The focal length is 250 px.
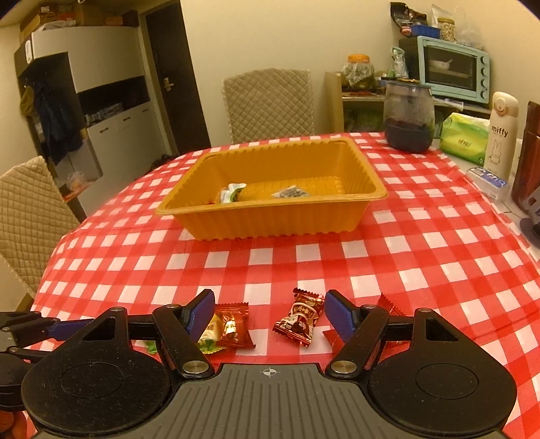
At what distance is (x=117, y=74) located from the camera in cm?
193.5

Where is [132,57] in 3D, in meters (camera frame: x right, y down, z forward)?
(-1.615, -2.055, 2.090)

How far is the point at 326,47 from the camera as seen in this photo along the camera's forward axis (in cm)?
106.4

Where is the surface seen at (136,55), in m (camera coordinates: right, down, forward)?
(-1.606, -2.130, 2.149)

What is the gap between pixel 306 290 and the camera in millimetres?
247

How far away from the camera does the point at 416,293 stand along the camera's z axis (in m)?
0.216

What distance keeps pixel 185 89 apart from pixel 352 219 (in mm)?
3158

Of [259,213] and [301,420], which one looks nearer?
[301,420]

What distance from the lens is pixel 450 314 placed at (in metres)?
0.186

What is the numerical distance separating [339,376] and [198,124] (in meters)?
3.322

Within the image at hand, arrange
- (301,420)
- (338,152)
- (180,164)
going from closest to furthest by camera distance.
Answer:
(301,420), (338,152), (180,164)

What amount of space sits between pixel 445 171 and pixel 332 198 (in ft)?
1.075

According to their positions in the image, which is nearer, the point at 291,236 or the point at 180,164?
the point at 291,236

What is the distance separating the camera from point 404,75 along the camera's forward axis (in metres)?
0.948

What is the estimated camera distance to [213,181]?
442 millimetres

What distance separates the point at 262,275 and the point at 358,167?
7.70 inches

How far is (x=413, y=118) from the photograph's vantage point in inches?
17.16

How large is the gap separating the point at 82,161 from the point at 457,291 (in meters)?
2.610

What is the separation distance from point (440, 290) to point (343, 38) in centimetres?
139.0

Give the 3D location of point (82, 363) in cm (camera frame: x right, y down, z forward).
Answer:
(-5.0, 3.5, 4.7)

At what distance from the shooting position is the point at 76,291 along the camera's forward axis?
286mm

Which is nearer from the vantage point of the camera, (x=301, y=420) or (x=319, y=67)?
(x=301, y=420)

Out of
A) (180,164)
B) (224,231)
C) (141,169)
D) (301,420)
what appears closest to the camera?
(301,420)
